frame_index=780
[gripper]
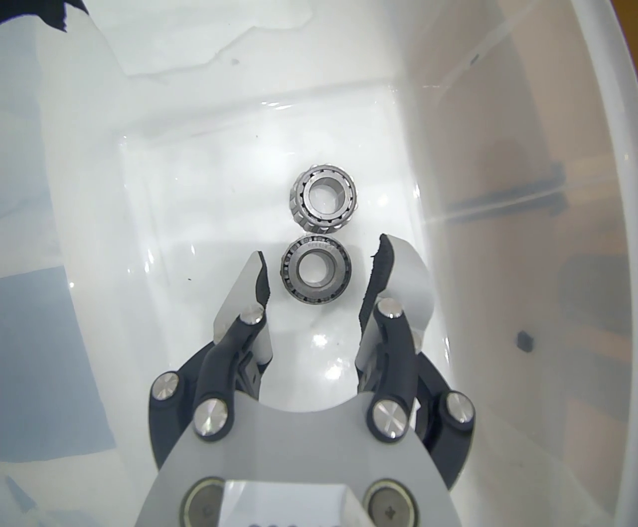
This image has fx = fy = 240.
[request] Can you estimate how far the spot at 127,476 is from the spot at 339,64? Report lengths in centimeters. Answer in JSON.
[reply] {"answer_cm": 28.5}
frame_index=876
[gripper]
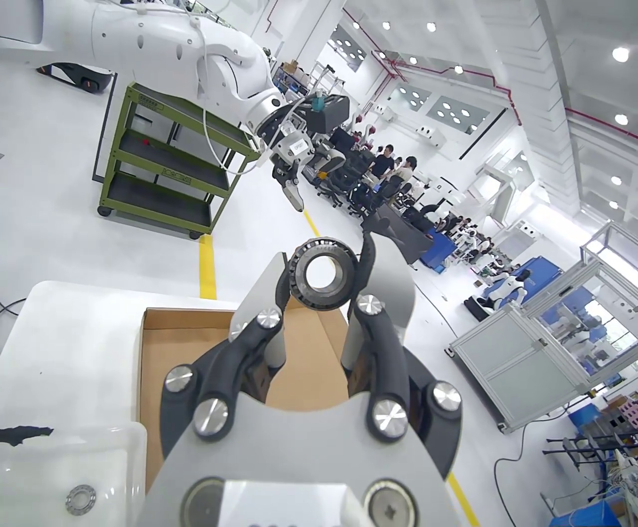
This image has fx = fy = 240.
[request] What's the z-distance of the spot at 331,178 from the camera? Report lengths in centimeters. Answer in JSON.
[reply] {"answer_cm": 387.3}
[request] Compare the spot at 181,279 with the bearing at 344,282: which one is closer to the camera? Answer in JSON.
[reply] {"answer": "bearing at 344,282"}
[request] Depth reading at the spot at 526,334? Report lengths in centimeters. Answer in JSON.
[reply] {"answer_cm": 197.2}
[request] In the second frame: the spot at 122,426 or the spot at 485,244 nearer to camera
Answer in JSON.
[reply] {"answer": "spot at 122,426"}
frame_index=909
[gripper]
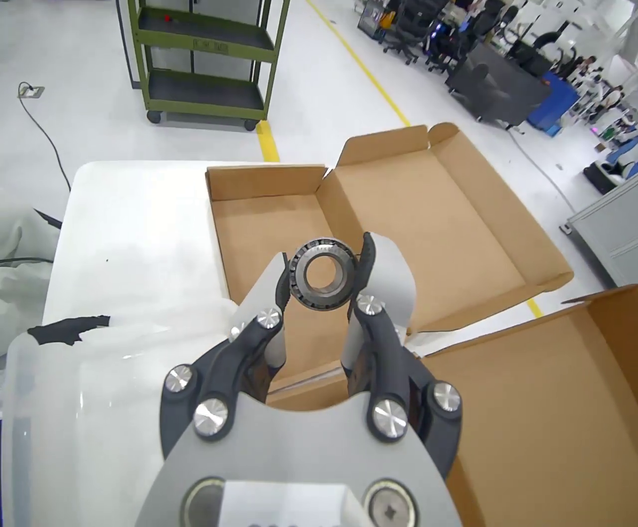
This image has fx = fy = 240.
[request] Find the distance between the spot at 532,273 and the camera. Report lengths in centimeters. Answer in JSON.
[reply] {"answer_cm": 33.6}
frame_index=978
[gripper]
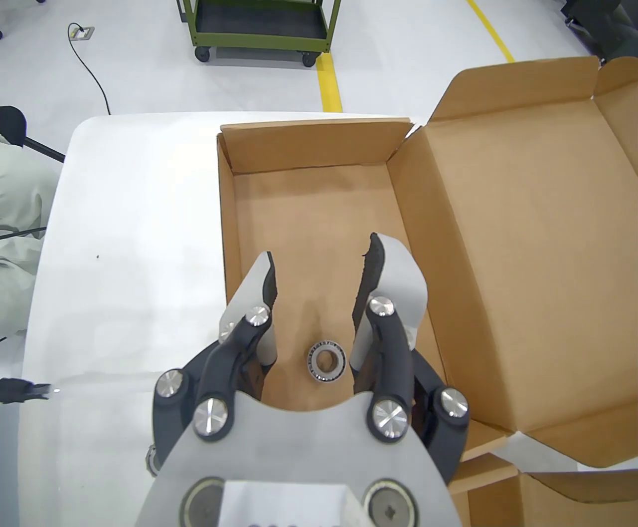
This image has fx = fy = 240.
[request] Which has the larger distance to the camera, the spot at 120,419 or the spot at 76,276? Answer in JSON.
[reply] {"answer": "spot at 76,276"}
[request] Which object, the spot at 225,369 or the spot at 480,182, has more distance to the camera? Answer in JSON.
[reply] {"answer": "spot at 480,182"}
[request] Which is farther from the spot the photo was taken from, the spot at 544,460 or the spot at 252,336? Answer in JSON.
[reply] {"answer": "spot at 544,460"}
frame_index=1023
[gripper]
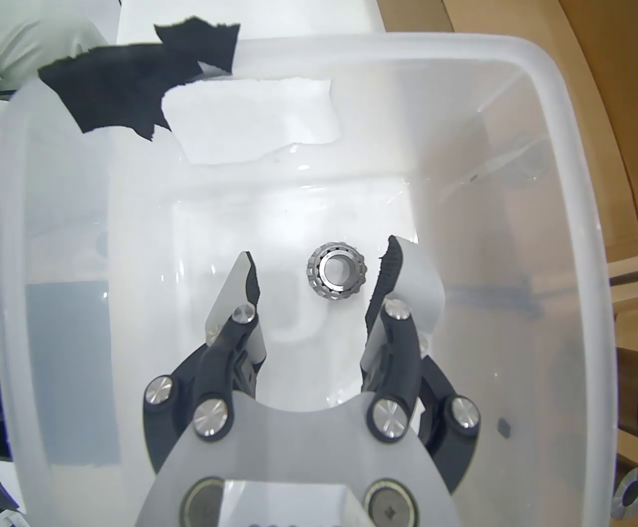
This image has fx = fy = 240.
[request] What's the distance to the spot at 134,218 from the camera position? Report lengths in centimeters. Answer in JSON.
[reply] {"answer_cm": 15.8}
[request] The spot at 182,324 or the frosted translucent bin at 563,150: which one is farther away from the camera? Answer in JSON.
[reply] {"answer": "spot at 182,324"}
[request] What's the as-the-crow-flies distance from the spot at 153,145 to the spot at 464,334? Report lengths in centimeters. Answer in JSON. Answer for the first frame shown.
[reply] {"answer_cm": 21.1}
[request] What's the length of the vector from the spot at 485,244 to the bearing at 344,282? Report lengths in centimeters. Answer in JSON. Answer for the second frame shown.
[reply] {"answer_cm": 703.9}
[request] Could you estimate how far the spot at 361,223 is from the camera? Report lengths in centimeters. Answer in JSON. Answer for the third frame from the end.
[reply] {"answer_cm": 37.9}
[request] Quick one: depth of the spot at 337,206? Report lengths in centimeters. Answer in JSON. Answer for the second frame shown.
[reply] {"answer_cm": 390.7}
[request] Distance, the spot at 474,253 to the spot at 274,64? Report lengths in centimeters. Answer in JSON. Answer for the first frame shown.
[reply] {"answer_cm": 15.3}
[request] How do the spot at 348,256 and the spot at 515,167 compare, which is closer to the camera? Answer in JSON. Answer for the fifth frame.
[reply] {"answer": "spot at 515,167"}
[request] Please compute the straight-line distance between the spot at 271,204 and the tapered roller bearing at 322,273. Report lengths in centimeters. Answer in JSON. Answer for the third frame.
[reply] {"answer_cm": 15.7}
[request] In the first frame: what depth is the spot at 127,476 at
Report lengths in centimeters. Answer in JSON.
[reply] {"answer_cm": 13.5}
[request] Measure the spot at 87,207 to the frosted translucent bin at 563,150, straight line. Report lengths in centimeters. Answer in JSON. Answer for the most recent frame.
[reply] {"answer_cm": 25.6}
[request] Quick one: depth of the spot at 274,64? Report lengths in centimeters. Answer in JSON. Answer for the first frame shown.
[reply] {"answer_cm": 13.5}
